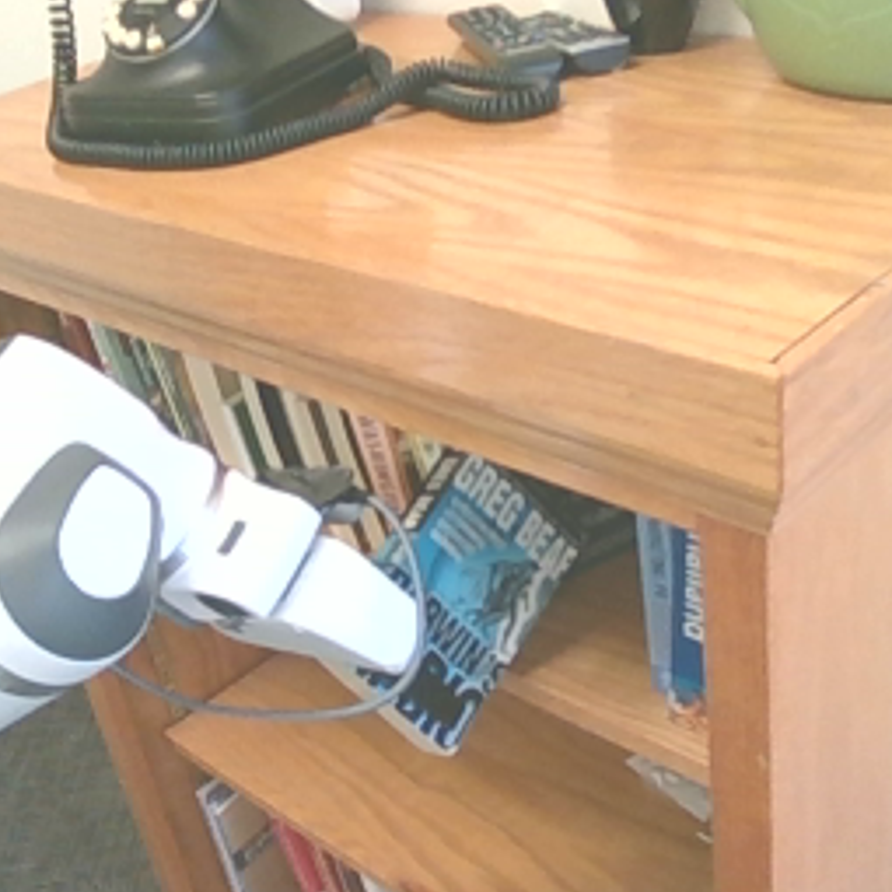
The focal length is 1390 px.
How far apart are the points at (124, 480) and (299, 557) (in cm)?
9.6
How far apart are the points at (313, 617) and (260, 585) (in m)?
0.031
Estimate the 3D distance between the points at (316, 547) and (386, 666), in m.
0.071
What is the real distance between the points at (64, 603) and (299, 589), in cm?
13.0
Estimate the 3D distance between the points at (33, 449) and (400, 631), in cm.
20.5
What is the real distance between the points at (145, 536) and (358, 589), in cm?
11.4
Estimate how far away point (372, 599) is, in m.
0.709
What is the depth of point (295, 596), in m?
0.700
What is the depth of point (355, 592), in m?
0.705
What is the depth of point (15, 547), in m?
0.612
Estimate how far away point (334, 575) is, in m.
0.703
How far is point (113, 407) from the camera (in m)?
0.694
